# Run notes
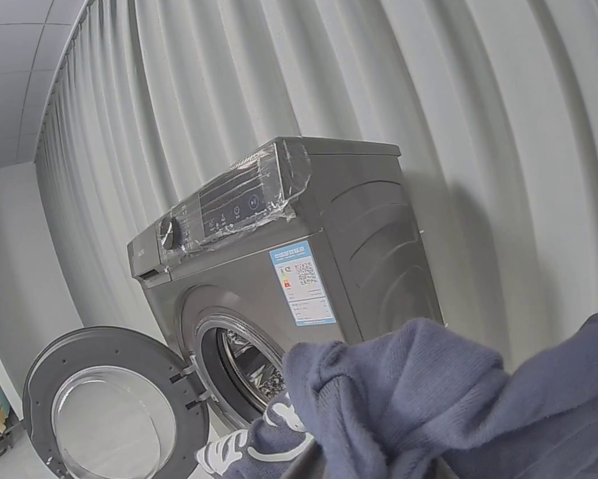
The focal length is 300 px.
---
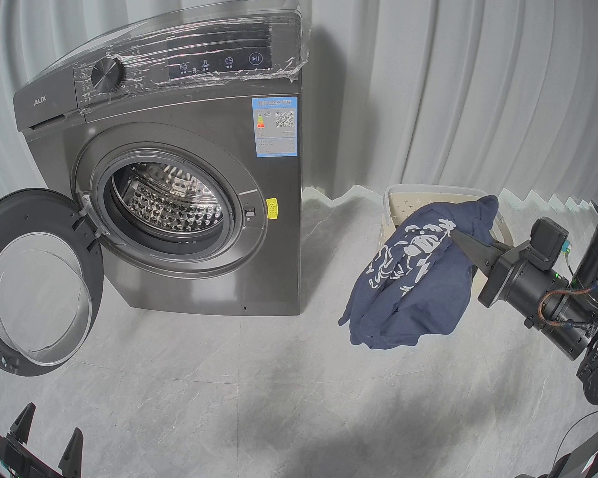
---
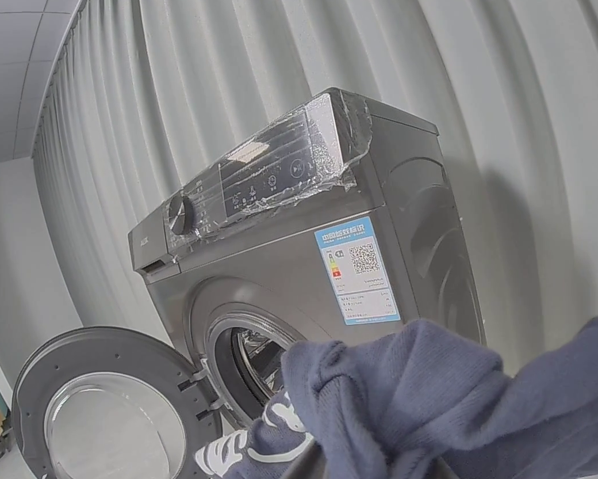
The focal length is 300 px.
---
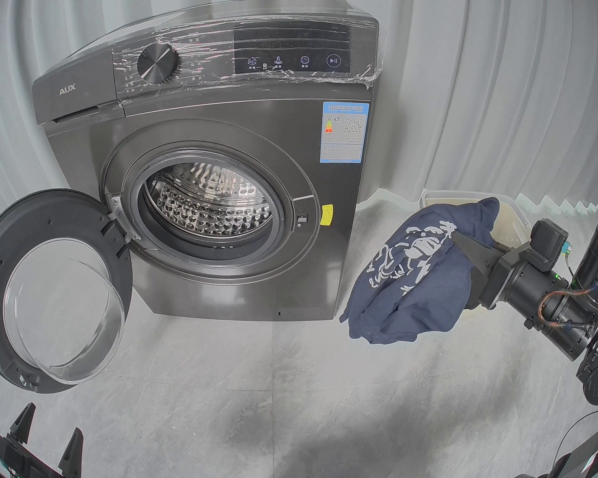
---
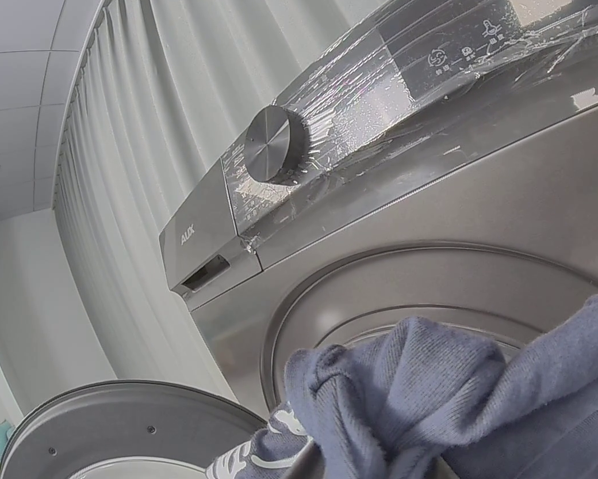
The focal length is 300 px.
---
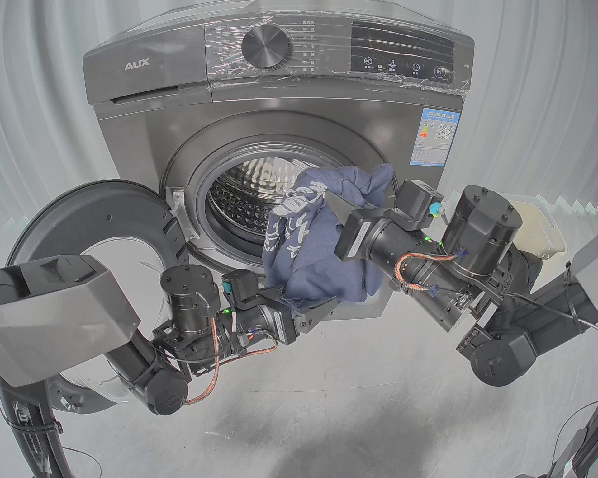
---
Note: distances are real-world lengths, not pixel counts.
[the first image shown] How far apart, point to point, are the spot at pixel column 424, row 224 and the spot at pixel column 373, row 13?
639 millimetres
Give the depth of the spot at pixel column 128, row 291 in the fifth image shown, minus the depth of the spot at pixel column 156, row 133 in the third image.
647 millimetres
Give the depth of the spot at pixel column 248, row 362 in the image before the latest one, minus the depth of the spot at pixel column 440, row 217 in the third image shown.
-78 millimetres
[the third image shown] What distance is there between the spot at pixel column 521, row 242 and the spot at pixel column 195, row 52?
1341 millimetres
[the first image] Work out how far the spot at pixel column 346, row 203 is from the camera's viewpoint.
431 millimetres
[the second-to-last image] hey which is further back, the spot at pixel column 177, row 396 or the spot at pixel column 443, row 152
The spot at pixel column 177, row 396
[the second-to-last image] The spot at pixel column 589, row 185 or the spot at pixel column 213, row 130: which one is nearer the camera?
The spot at pixel column 589, row 185
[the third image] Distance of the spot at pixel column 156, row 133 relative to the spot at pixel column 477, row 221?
1379 millimetres
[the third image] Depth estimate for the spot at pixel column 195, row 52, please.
1119 millimetres
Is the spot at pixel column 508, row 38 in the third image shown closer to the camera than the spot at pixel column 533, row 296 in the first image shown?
Yes
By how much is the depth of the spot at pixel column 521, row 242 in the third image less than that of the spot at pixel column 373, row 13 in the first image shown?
134 millimetres
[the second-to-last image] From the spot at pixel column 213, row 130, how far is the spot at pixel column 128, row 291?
1469 millimetres
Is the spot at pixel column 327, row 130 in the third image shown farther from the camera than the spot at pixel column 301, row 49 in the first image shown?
No
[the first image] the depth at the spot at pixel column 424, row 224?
762 millimetres
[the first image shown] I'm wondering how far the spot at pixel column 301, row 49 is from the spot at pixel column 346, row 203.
697 millimetres
